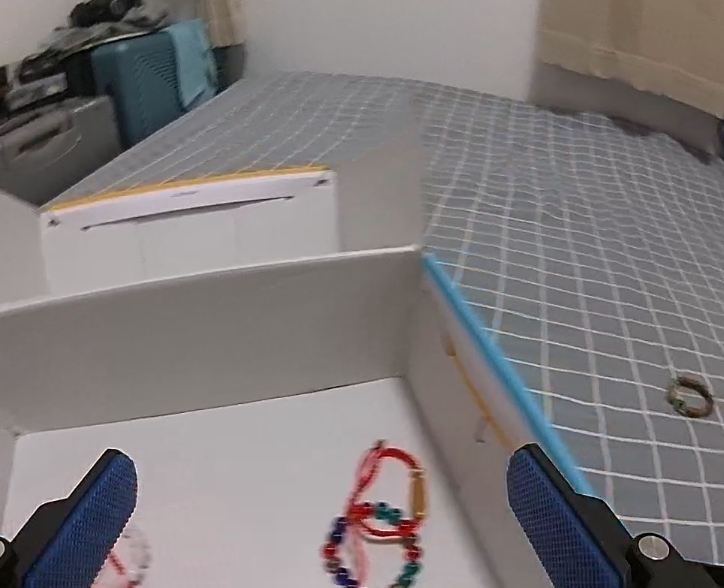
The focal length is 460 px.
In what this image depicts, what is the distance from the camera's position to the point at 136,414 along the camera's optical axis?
308mm

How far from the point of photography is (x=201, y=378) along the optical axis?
0.307 m

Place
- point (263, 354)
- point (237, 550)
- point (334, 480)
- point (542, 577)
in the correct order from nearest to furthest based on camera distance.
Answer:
point (542, 577) < point (237, 550) < point (334, 480) < point (263, 354)

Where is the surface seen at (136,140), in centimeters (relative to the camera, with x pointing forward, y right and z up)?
(94.9, -51.8, 37.0)

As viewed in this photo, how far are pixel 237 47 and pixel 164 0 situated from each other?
0.935ft

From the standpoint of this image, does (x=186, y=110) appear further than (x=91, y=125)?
Yes

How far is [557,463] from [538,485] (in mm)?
102

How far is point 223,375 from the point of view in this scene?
31.2 centimetres

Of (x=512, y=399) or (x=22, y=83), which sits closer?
(x=512, y=399)

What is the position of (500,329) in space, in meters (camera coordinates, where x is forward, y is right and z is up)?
(0.433, 0.135, -0.033)

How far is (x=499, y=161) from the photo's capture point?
0.872 m

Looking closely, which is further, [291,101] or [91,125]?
[291,101]

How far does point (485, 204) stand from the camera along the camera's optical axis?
696mm

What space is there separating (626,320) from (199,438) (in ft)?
1.486

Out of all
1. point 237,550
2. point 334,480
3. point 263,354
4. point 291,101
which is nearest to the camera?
point 237,550

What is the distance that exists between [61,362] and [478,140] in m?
0.903

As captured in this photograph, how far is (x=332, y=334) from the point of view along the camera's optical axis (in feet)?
1.052

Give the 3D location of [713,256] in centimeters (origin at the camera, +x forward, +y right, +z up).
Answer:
(63.7, 62.0, 7.9)

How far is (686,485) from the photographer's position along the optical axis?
27.9cm

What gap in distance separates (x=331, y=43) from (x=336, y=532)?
49.43 inches

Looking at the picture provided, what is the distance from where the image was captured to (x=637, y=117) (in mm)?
1045

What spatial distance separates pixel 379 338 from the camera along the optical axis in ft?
1.099

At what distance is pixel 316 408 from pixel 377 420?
0.046 m
